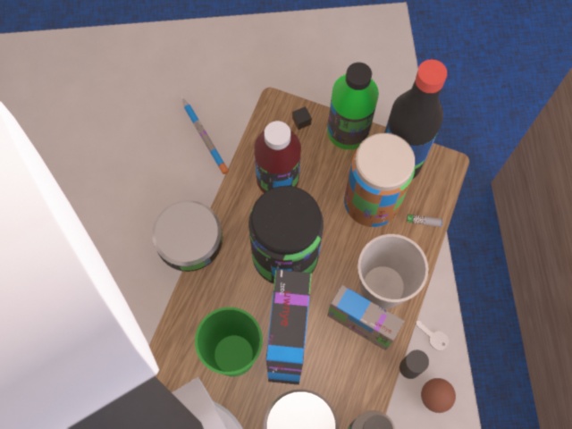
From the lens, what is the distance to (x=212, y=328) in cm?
86.9

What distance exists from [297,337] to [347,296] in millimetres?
138

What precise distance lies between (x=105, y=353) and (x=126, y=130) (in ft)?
2.731

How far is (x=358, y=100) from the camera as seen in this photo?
902mm

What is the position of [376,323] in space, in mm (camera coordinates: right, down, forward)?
(103, 124, 866)

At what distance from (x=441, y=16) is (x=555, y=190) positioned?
735 millimetres

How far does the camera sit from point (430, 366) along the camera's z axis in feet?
3.015

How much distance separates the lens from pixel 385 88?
1044mm

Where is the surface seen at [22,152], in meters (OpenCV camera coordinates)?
(-0.077, -0.018, 0.223)

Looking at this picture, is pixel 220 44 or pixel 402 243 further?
pixel 220 44

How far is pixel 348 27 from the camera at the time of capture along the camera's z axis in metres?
1.077

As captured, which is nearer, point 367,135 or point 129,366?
point 129,366

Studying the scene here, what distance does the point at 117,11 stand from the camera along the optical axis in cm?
201.3

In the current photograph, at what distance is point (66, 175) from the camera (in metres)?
0.998

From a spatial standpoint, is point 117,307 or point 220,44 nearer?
point 117,307

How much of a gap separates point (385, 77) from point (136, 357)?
0.875 m

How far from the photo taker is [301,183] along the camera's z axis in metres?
0.997
